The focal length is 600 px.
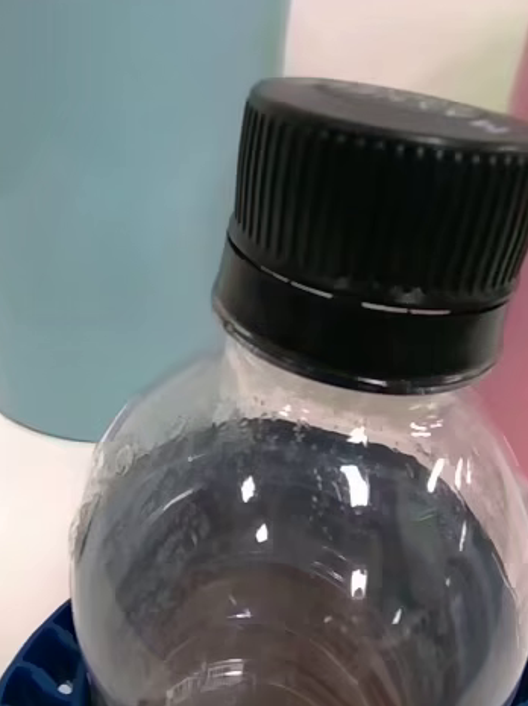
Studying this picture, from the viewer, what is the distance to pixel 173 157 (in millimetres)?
230

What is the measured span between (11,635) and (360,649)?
0.551 feet

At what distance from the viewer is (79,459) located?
282 mm

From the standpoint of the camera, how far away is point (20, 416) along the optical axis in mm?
294

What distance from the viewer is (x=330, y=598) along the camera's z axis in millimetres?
72

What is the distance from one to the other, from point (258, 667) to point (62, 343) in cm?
21.4

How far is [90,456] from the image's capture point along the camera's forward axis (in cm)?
28.5

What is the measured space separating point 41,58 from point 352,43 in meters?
0.269

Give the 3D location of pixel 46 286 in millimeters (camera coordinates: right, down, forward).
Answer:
(-89, -27, 250)

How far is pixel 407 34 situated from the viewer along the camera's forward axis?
41.7cm

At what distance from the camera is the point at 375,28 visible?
1.345 ft

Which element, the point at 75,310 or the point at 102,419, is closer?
the point at 75,310

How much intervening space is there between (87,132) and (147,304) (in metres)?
0.071

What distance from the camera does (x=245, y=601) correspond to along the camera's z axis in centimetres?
7.4

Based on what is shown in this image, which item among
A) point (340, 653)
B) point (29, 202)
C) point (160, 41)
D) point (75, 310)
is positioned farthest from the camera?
point (75, 310)

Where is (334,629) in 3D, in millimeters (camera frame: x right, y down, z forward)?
(9, 35, 72)

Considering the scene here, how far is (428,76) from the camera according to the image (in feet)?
1.428

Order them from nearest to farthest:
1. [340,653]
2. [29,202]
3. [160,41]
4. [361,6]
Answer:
[340,653], [160,41], [29,202], [361,6]

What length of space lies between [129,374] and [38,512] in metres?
0.071

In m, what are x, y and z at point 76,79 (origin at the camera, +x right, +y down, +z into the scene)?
(-0.063, -0.091, 0.208)

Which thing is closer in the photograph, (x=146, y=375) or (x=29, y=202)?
(x=29, y=202)

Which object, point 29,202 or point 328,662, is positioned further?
point 29,202

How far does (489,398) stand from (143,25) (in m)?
0.211
